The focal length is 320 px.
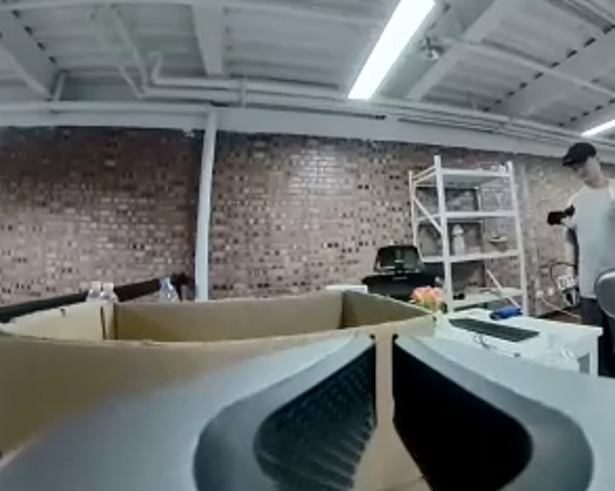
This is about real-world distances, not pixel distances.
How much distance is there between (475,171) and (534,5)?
166.4cm

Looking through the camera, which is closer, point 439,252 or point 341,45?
point 341,45

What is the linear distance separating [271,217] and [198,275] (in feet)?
2.808

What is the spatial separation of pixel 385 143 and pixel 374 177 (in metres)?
0.428

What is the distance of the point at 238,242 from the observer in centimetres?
304.5

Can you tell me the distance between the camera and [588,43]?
185.7 centimetres

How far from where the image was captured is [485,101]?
3348 mm

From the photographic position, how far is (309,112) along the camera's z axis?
3169mm

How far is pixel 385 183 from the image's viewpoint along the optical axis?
10.841 feet

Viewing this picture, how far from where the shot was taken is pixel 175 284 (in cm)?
269.3

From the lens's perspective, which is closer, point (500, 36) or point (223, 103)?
point (500, 36)

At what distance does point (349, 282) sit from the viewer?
3204 millimetres

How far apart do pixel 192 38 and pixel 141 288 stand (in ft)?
6.814

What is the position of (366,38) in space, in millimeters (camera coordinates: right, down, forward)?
(449, -1780, 2329)

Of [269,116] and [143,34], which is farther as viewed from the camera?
[269,116]

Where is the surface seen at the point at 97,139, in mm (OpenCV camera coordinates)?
(-2129, -949, 2884)

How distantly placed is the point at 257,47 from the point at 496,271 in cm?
361.6

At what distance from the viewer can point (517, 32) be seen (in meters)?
1.974

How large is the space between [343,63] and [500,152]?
97.40 inches

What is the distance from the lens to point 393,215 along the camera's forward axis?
10.835 feet

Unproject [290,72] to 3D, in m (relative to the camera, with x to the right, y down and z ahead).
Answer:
(-0.228, -1.734, 2.936)
